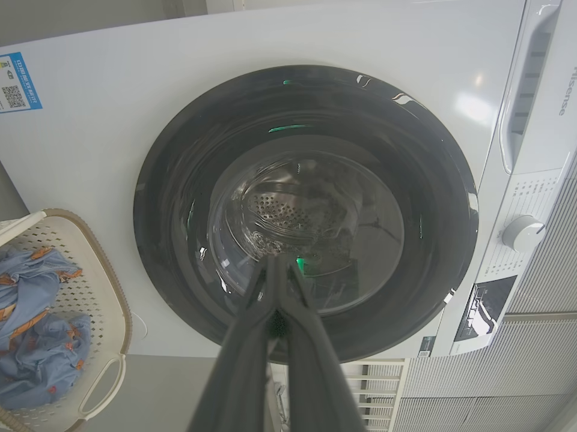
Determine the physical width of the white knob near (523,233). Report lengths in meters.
Approximately 0.049 meters.
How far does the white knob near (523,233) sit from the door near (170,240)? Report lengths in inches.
Approximately 19.4 inches.
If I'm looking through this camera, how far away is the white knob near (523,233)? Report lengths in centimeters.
Approximately 40.0 centimeters.
